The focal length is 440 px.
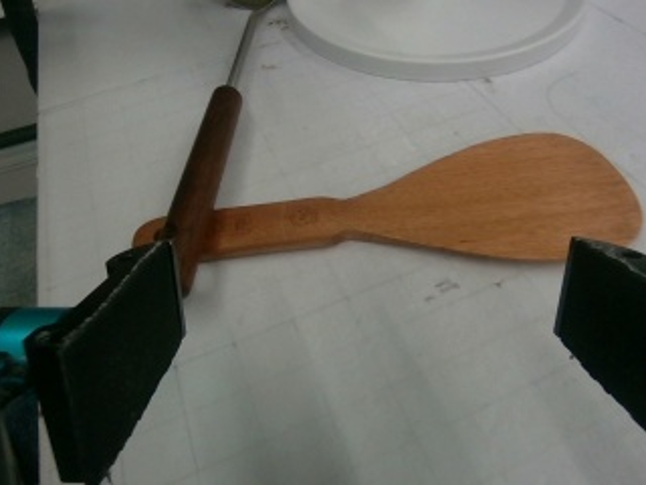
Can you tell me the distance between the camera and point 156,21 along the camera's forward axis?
0.33 metres

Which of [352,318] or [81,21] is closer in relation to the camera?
[352,318]

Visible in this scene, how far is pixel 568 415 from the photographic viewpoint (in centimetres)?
14.7

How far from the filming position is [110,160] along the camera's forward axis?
0.24 meters

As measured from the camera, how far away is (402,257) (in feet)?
0.62

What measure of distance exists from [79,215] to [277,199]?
0.328 ft

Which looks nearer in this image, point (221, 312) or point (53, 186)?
point (221, 312)

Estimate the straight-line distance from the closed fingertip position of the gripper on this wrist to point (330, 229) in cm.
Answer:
7.9

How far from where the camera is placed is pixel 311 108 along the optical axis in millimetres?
256

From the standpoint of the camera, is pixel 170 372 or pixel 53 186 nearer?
pixel 170 372

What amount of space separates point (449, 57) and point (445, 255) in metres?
0.14

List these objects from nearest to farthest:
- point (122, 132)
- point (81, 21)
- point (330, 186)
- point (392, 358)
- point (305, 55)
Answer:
point (392, 358)
point (330, 186)
point (122, 132)
point (305, 55)
point (81, 21)

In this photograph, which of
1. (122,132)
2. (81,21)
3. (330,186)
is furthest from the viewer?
(81,21)

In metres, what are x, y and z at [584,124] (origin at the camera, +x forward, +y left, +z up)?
(0.232, -0.139, 0.063)

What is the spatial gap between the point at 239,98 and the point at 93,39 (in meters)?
0.17

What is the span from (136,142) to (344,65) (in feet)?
0.44

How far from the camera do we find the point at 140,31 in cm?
32.6

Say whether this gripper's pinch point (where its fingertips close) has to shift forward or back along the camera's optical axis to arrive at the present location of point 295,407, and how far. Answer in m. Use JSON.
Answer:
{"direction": "forward", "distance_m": 0.043}

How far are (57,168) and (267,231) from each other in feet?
0.45

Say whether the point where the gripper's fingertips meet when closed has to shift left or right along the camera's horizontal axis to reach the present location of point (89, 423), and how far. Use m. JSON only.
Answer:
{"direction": "left", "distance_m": 0.043}

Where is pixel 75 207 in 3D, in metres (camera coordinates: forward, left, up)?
(0.222, 0.126, 0.018)

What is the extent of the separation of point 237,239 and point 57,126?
159 millimetres

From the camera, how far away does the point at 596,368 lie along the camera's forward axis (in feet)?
0.28

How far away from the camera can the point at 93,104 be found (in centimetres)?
27.4

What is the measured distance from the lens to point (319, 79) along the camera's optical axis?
27.2cm

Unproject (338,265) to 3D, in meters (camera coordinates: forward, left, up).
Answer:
(0.189, -0.007, -0.010)

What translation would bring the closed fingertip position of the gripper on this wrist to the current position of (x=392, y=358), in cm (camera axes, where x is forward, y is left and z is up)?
(5.1, -1.7, -3.7)
